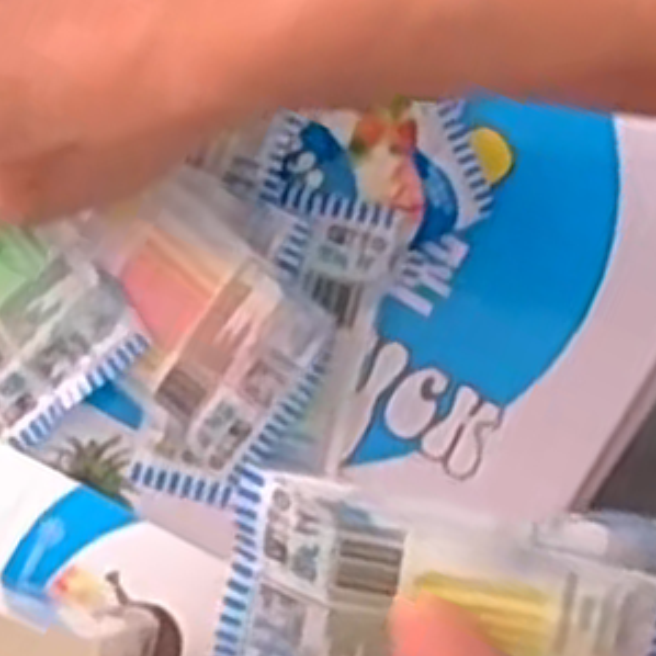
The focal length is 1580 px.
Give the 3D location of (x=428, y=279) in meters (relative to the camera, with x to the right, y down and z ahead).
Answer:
(0.033, -0.016, 0.517)

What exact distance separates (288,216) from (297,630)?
162 millimetres

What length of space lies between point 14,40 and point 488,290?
0.937ft

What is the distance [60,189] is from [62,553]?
0.346 feet

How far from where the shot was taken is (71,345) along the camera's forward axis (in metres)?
0.503

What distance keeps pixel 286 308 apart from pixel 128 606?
9.9 centimetres

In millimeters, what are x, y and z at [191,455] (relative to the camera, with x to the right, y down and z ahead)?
(-43, 40, 504)

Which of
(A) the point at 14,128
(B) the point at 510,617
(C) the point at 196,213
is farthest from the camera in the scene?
(C) the point at 196,213

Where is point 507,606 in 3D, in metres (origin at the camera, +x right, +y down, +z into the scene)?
(0.039, 0.061, 0.355)

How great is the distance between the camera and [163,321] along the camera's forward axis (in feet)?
1.629

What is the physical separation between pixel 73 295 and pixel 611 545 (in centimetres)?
21.3

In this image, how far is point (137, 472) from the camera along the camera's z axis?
51.0 cm

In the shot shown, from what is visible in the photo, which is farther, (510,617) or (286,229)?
(286,229)

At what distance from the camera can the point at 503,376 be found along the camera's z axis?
0.664 metres

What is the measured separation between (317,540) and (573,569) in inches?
2.21

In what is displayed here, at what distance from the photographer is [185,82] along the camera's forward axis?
40.1 cm

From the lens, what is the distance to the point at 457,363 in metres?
0.665

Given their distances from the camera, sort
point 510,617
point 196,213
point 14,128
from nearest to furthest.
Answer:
1. point 510,617
2. point 14,128
3. point 196,213

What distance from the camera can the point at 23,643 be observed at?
0.441 metres

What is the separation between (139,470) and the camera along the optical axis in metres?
0.509

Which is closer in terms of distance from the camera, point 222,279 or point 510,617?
point 510,617

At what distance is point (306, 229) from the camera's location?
495 millimetres
